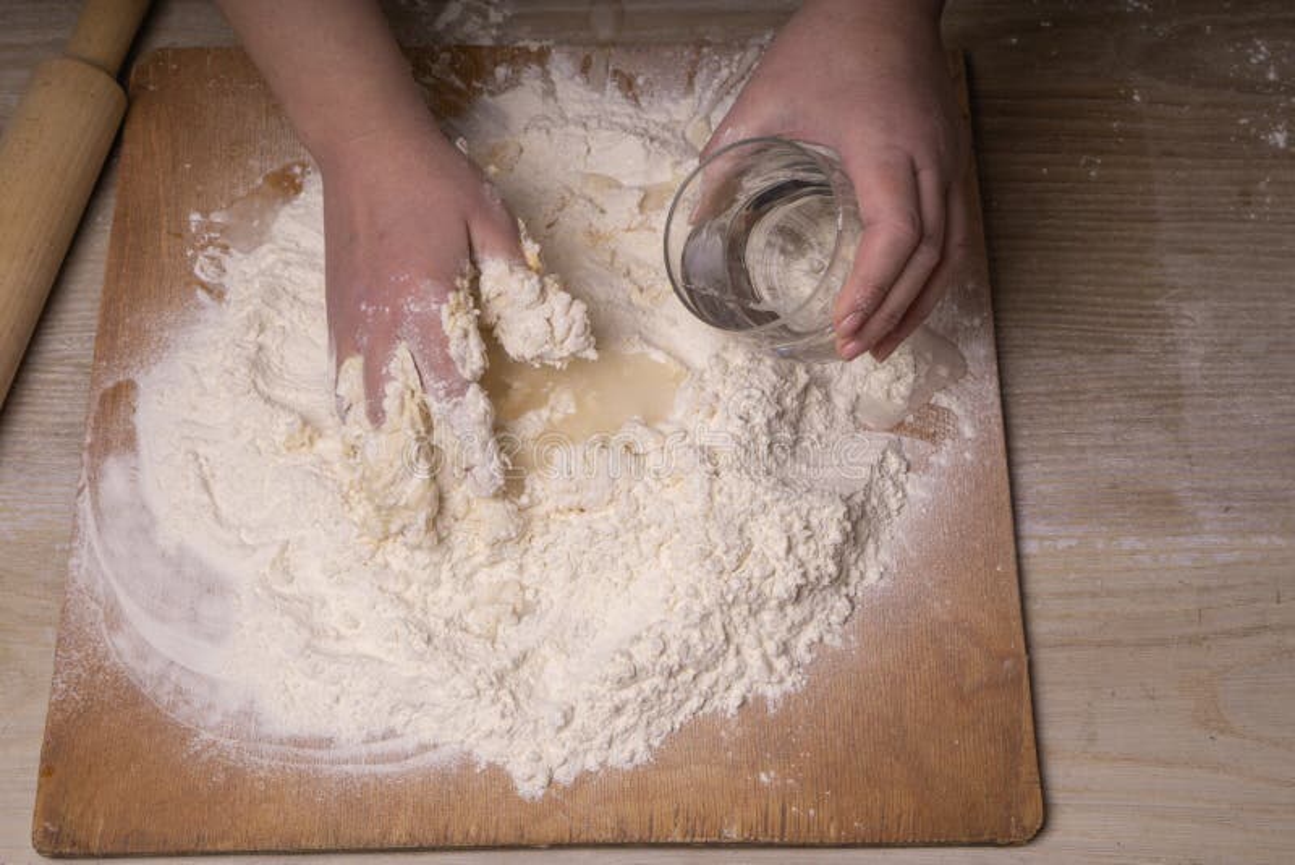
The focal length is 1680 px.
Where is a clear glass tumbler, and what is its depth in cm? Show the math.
Location: (764, 243)
Endpoints: (755, 138), (777, 353)
Span in pixels = √((777 − 755)² + (353 − 138)²) = 216 px
True span ≈ 9.0 cm
Depth = focal length × true span / span in pixels = 1680 × 9.0 / 216 = 70.0 cm
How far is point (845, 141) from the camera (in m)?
0.677
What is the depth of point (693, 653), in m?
0.687
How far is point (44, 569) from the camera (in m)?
0.747
